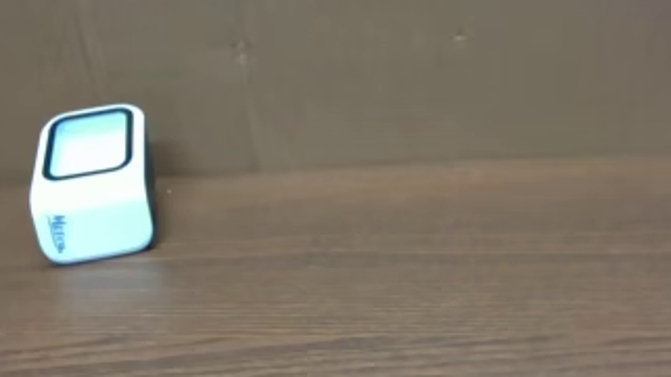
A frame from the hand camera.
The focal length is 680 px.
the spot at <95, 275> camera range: 50.8 cm
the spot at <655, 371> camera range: 36.0 cm
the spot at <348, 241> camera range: 51.6 cm
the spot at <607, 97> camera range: 58.7 cm
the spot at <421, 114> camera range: 61.3 cm
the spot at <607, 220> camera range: 50.7 cm
